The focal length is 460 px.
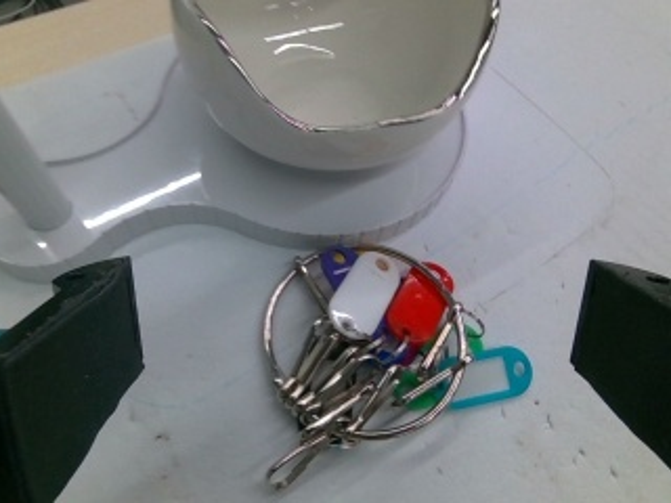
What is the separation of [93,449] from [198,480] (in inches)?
1.68

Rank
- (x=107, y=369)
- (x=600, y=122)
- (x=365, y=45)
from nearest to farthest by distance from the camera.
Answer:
(x=107, y=369) → (x=365, y=45) → (x=600, y=122)

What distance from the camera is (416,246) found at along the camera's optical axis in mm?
233

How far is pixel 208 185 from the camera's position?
0.216 m

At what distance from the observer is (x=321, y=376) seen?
185 mm

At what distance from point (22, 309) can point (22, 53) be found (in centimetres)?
19.0

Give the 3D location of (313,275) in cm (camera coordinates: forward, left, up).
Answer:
(21.2, 1.1, -1.1)

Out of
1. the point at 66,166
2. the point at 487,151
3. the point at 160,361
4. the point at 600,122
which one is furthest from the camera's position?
the point at 600,122

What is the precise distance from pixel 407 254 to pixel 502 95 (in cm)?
13.7

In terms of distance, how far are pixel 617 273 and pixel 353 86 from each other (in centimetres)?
18.6

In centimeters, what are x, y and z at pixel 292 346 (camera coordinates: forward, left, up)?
(20.0, 1.9, -4.2)

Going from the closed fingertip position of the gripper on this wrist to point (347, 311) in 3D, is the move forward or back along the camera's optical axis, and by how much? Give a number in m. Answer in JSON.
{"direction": "forward", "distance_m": 0.073}

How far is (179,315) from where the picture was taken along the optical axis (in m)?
0.199

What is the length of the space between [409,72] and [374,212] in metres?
0.075

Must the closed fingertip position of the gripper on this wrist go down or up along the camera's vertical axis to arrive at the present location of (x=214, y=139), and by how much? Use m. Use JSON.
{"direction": "up", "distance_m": 0.065}

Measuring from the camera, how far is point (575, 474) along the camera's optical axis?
19.3cm

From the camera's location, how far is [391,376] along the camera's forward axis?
186 millimetres

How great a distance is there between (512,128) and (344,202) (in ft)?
0.420

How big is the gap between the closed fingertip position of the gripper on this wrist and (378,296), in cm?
8.4

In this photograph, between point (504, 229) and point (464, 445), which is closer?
point (464, 445)

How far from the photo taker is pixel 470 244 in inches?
9.36

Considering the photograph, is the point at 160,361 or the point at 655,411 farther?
the point at 160,361

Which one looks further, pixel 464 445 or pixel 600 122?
pixel 600 122

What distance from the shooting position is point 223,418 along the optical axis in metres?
0.183

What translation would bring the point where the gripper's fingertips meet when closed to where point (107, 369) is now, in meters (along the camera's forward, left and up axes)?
(-0.037, 0.043, -0.013)

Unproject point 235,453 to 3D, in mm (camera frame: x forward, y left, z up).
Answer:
(177, 39, -80)

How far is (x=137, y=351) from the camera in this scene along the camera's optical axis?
0.088 metres
